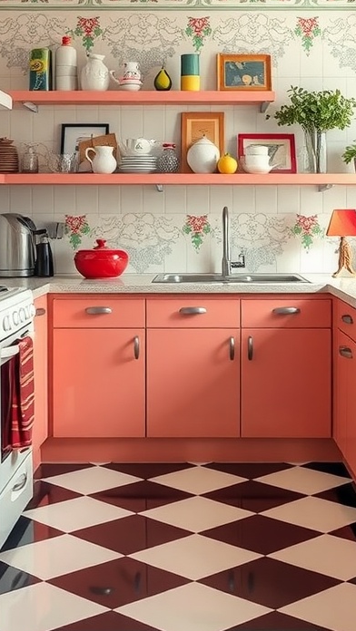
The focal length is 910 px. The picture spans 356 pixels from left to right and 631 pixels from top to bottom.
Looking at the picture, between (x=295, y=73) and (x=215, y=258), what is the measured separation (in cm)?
109

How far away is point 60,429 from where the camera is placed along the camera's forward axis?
436cm

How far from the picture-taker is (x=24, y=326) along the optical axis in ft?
11.8

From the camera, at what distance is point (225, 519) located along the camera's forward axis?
3.60 m

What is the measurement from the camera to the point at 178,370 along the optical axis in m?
4.34

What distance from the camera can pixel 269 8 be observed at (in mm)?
4781

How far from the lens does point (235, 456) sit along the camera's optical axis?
14.6 feet

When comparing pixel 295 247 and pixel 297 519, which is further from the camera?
pixel 295 247

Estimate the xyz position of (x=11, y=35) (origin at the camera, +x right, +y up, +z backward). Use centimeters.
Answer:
(-90, 151, -485)

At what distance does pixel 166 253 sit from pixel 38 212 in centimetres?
73

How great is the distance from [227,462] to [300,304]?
2.80 feet

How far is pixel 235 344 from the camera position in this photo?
4327 mm

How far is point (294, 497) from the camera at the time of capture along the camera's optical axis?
388 centimetres

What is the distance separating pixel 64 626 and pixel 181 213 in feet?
8.70

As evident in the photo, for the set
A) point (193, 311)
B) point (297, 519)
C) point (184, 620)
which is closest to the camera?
point (184, 620)

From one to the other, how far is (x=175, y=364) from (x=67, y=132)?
1450mm

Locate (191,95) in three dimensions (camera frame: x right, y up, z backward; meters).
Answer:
(0.07, 1.13, -4.62)

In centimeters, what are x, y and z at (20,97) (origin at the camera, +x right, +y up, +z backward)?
(-80, 111, -460)

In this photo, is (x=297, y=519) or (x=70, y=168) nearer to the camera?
(x=297, y=519)

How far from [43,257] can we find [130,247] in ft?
1.63

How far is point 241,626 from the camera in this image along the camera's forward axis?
2695 mm

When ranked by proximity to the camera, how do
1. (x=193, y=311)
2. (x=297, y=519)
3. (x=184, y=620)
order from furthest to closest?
(x=193, y=311), (x=297, y=519), (x=184, y=620)

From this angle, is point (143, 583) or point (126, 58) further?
point (126, 58)
